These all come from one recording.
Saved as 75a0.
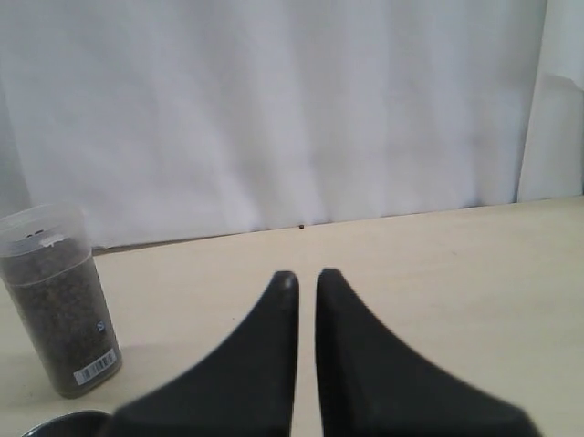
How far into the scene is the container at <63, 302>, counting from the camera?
0.396 m.
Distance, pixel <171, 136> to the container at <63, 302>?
0.326 m.
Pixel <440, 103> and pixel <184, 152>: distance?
0.388 m.
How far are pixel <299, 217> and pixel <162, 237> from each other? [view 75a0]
0.223 m.
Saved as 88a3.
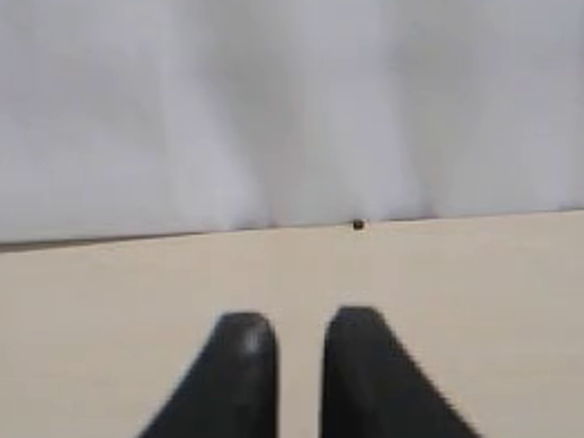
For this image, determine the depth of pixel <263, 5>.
0.672 m.
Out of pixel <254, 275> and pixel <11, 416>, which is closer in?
Pixel <11, 416>.
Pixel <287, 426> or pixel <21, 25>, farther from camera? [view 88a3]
Pixel <21, 25>.
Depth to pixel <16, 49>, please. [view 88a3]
0.680 m.
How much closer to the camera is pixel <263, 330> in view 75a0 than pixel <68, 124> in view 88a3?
0.619 m.
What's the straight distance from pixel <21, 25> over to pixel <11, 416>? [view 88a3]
0.248 m.
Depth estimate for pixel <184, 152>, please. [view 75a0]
0.675 m.
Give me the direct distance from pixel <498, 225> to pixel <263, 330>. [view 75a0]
0.656 m.
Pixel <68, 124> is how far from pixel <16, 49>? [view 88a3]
0.057 m.
